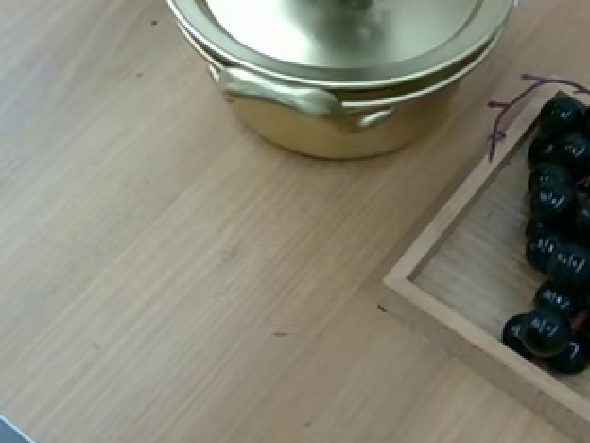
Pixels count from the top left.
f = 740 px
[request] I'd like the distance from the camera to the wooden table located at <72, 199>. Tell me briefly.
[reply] 386 mm or so.
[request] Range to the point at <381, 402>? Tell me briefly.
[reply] 323 mm.
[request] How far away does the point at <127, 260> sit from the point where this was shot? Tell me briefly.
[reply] Maybe 367 mm.
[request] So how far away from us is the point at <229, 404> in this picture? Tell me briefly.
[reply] Looks like 326 mm.
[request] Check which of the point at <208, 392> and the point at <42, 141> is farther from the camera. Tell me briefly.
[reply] The farther one is the point at <42, 141>.
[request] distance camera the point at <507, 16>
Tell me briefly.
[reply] 341 mm, roughly.
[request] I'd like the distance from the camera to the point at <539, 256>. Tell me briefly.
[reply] It's roughly 310 mm from the lens.
